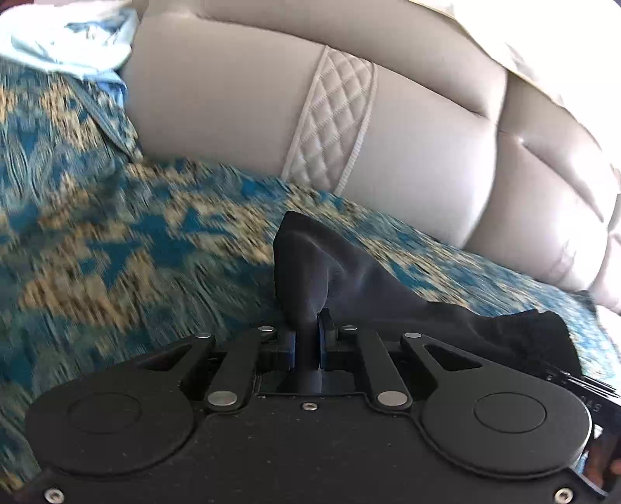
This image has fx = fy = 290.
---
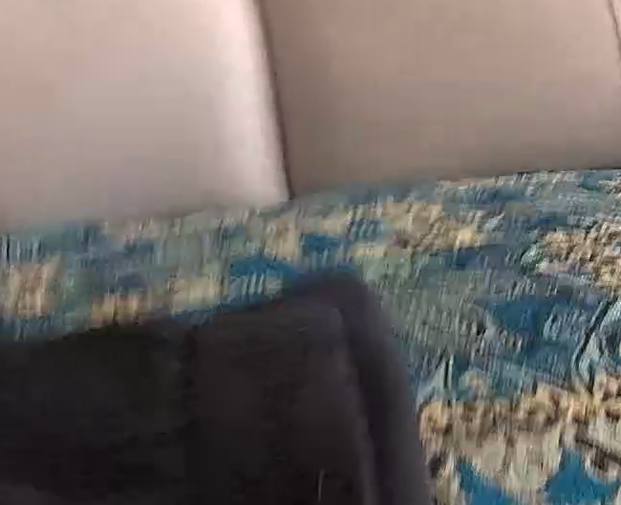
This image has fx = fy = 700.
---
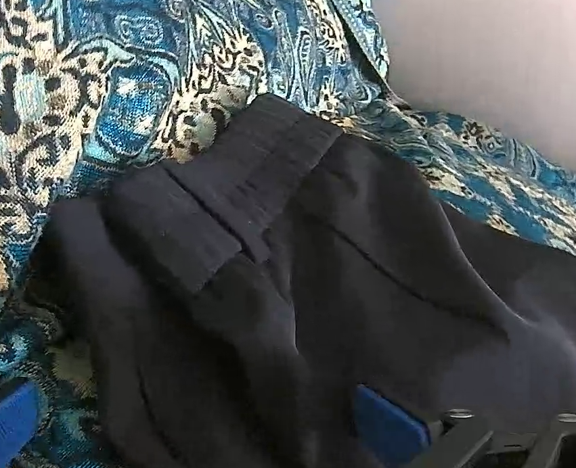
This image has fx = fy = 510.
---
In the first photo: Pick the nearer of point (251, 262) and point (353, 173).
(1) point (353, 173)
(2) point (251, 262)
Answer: 2
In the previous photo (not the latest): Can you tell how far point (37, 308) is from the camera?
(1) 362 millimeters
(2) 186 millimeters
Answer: 1
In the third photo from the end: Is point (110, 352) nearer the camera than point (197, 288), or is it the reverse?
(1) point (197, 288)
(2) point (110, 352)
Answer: 2
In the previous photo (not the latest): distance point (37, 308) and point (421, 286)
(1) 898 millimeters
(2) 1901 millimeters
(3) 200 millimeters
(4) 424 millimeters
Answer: 3
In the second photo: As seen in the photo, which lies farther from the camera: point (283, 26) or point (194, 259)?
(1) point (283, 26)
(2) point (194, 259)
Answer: 1
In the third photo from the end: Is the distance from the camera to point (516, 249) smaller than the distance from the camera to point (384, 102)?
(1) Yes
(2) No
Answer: 2
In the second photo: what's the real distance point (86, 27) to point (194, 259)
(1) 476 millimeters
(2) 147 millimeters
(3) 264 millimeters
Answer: 3
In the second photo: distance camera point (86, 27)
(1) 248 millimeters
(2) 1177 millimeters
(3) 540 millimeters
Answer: 3
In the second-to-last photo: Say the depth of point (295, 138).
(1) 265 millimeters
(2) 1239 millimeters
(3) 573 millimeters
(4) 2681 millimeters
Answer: 3
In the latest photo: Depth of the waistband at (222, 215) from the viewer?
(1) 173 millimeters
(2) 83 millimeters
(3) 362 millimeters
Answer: 1
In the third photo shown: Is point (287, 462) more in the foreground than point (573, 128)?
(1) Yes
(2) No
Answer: 1
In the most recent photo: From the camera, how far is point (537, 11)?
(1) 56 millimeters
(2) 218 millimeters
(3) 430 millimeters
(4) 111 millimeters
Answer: 3
